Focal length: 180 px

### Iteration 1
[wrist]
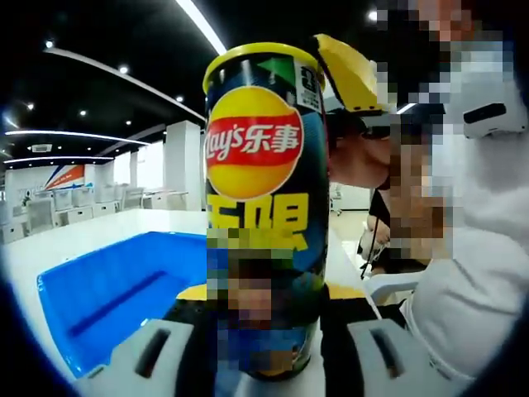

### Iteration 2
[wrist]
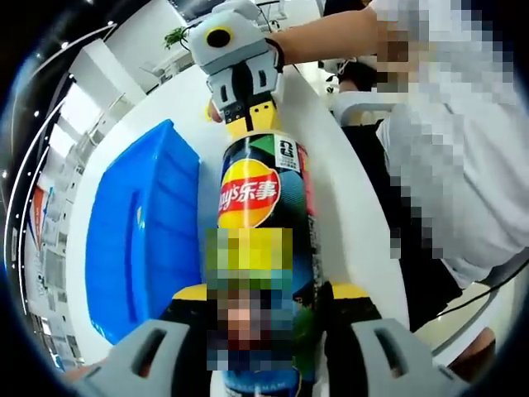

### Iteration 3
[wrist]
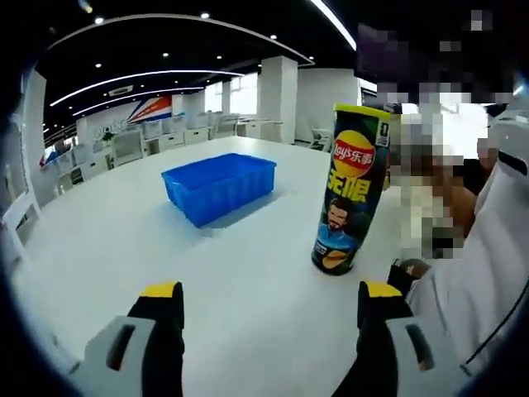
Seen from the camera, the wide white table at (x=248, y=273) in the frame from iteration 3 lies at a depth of 8.6 inches.
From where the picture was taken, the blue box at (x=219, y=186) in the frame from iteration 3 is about 12.3 inches away.
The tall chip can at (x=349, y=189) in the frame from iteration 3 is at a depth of 6.2 inches.
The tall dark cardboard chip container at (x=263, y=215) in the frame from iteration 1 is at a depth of 2.4 inches.
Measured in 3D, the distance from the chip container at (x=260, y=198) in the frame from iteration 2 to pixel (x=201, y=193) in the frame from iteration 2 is 5.0 inches.
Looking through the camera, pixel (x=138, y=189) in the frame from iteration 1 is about 82.8 inches away.
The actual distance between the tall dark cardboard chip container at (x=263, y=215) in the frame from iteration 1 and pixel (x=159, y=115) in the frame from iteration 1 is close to 190.0 inches.
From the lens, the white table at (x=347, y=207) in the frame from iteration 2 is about 5.5 inches away.
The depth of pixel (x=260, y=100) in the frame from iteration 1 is 2.2 inches.
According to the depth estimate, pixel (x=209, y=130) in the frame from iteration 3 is 96.7 inches from the camera.
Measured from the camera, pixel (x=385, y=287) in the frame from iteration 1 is 11.7 inches away.
